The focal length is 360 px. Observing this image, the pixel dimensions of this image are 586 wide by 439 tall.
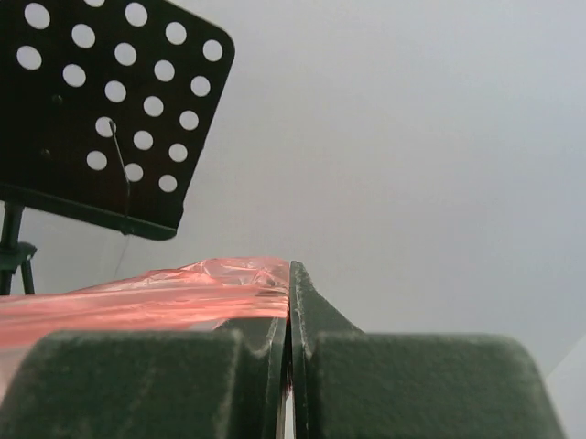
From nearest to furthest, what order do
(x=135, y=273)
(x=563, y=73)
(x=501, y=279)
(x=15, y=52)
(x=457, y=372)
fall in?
(x=457, y=372)
(x=15, y=52)
(x=563, y=73)
(x=501, y=279)
(x=135, y=273)

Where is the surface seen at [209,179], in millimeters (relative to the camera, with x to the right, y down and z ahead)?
(-148, -77, 635)

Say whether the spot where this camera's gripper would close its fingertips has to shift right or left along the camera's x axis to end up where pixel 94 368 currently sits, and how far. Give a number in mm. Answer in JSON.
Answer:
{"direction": "left", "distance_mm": 17}

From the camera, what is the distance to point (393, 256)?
0.619 m

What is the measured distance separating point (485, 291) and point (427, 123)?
0.977 ft

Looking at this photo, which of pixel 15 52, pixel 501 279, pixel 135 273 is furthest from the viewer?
pixel 135 273

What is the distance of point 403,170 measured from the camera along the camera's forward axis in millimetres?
580

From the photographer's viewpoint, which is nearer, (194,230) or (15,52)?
(15,52)

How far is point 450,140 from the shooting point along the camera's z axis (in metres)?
0.555

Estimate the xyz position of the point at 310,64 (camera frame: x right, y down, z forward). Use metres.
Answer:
(0.028, -0.251, 0.565)

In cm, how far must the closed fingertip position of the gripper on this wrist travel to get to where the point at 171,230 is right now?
37.0

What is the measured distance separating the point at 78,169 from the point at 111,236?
0.978 feet

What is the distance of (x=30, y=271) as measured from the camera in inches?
21.27

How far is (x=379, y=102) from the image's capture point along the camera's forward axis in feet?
1.845

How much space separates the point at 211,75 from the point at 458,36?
14.28 inches

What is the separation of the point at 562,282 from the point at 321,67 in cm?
51.9

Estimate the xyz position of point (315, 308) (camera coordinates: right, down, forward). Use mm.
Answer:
(6, 23, 95)

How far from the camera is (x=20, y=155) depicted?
40.6 centimetres

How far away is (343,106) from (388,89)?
7.3 cm

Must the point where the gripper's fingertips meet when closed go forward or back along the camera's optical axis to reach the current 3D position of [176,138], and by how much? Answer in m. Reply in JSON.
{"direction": "forward", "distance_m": 0.297}

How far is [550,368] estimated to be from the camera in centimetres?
61.3

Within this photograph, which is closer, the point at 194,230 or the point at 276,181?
the point at 276,181

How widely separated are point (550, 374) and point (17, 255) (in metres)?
0.861

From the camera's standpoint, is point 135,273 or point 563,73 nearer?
point 563,73

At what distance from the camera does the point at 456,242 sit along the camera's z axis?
59.3 cm

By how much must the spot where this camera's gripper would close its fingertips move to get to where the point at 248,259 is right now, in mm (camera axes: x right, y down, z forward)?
(-78, 44, 491)

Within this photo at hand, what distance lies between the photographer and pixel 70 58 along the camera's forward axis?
38.7 centimetres
